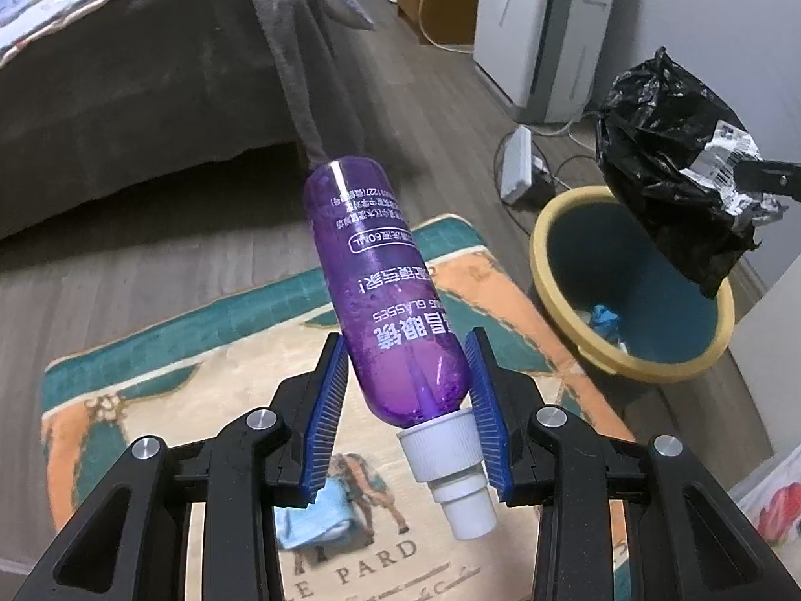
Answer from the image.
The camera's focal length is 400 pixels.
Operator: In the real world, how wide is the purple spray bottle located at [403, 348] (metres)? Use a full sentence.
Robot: In reality, the purple spray bottle located at [403, 348] is 0.029 metres wide.
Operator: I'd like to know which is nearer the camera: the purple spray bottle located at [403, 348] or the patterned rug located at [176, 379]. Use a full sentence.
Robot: For the purple spray bottle located at [403, 348] versus the patterned rug located at [176, 379], closer to the camera is the purple spray bottle.
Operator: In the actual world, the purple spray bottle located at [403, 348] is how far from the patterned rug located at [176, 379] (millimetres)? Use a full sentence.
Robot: The direct distance between the purple spray bottle located at [403, 348] and the patterned rug located at [176, 379] works out to 300 millimetres.
